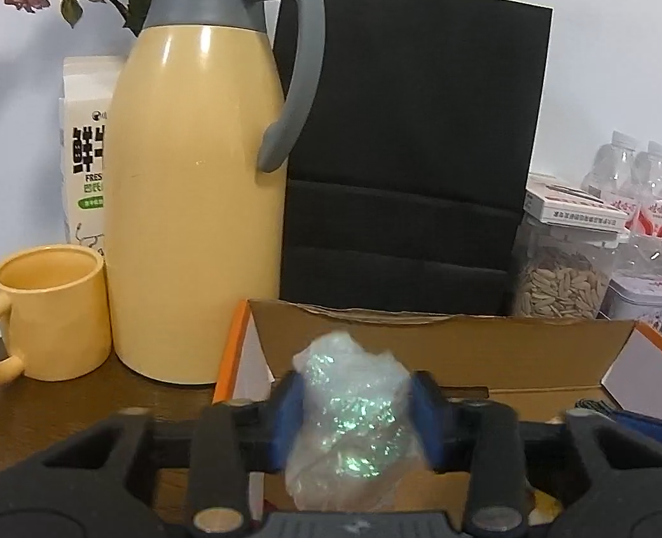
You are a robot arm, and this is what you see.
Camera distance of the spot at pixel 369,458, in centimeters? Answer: 13.5 centimeters, roughly.
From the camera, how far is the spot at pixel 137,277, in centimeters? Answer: Roughly 30.9 centimeters.
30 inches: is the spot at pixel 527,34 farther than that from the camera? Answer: nope
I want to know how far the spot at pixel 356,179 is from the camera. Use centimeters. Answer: Roughly 43.7 centimeters.
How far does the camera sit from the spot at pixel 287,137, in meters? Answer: Somewhere near 0.282 meters.
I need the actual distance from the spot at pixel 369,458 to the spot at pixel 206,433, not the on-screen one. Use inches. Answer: Close to 2.5 inches.
